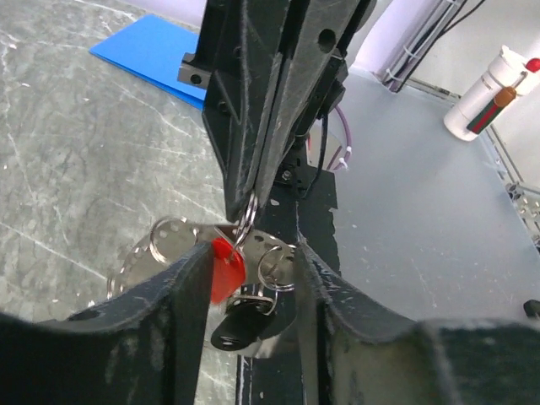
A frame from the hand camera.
Can you tell how far the spot at pixel (442, 148) is from the camera? No need to be exact. Say it as you would aloud.
Answer:
sixty-nine centimetres
Find the distance between the spot at pixel (119, 245) and the camera. No need to be exact. Say it as you would aloud.
Answer:
thirty-five centimetres
Of the spot at pixel (248, 265) and the spot at pixel (456, 143), which has the smaller depth?
Answer:
the spot at pixel (248, 265)
From where the camera sits, does the spot at pixel (531, 263) lie nearer than the spot at pixel (120, 173)? Write 1 for yes and 0 for no.
Answer:
0
Tell me how far into the scene the spot at pixel (515, 283) sits, measured from the camera. No need to be exact. Say it as you would aloud.
Answer:
fifty-three centimetres
How long would a straight line from the spot at pixel (515, 283) to the spot at pixel (442, 148) be? No need to be exact. Say it as you would aloud.
Answer:
twenty-eight centimetres
